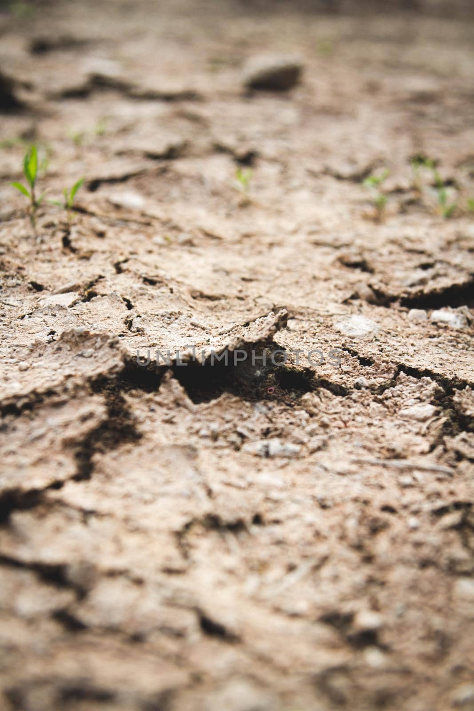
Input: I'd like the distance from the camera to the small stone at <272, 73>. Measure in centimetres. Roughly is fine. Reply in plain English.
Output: Estimated at 40 centimeters.
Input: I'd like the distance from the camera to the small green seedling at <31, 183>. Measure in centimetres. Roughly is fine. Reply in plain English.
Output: Estimated at 27 centimeters.
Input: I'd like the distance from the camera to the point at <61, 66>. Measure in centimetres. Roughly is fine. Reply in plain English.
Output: Estimated at 41 centimeters.
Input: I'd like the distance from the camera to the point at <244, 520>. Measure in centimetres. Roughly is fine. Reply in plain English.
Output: Estimated at 18 centimeters.
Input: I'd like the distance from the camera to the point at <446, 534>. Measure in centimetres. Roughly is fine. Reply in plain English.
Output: Estimated at 18 centimeters.
